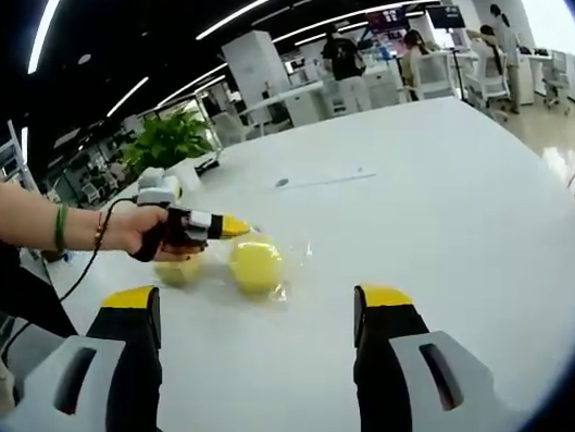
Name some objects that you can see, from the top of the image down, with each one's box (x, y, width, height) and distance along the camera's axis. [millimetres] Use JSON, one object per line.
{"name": "computer monitor", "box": [367, 8, 42, 26], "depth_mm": 2087}
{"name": "white office chair", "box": [405, 52, 50, 48], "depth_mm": 1558}
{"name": "green potted plant", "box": [123, 111, 90, 62], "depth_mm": 780}
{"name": "white office chair", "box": [212, 112, 42, 35], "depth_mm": 3532}
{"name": "white office chair", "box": [82, 183, 18, 22], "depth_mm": 4976}
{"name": "clear plastic bag", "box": [155, 231, 156, 74], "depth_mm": 316}
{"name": "yellow round object", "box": [229, 235, 54, 60], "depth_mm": 317}
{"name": "yellow round object", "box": [154, 255, 48, 32], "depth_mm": 390}

